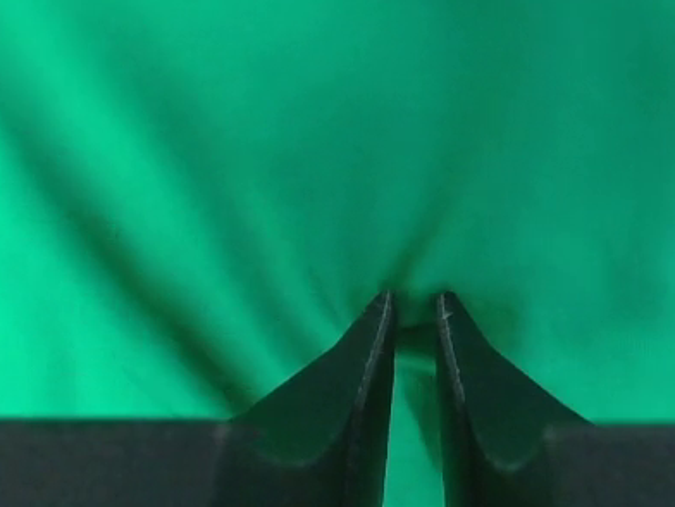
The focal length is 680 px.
Question: What's the camera's distance to pixel 360,168?
Answer: 0.134 m.

Question: Say the depth of pixel 214,107.
Answer: 0.133 m.

Question: Report the point-to-point distance between pixel 445,131 and pixel 419,4.
Answer: 0.024 m.

